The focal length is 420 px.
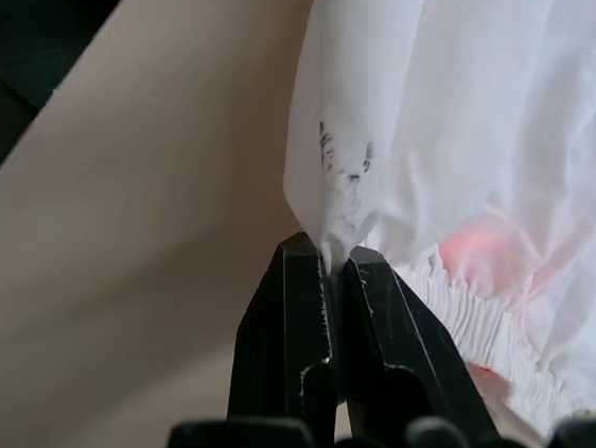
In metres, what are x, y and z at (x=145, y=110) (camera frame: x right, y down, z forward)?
(-0.039, -0.029, 0.106)

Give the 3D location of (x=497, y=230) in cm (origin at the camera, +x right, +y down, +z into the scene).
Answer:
(6.4, 0.2, 13.4)

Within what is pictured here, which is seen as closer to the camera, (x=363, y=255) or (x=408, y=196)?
(x=363, y=255)

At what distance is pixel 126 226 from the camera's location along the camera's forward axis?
110mm

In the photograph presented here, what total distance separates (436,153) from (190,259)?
7.1cm

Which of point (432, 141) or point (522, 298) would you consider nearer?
point (432, 141)

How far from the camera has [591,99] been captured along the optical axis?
0.134 metres

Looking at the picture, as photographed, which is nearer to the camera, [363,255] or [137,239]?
[363,255]

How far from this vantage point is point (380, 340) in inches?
2.46

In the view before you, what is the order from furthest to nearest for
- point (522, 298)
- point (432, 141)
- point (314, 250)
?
point (522, 298) → point (432, 141) → point (314, 250)

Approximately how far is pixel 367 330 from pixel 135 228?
0.237 feet

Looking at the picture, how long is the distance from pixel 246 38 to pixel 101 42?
3.5 cm

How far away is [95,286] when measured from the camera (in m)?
0.112

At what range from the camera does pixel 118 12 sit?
0.328ft

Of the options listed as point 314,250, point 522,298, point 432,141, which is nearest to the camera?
point 314,250

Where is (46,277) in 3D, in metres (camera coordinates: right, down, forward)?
(-0.066, 0.014, 0.108)

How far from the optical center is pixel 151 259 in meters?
0.113

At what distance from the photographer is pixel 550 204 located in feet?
0.460

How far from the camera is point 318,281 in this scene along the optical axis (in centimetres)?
7.1

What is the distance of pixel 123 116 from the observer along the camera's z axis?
105 millimetres

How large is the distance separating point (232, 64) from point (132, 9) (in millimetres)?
27

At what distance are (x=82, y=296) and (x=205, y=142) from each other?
5.3 cm

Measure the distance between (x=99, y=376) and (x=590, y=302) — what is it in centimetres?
17.4
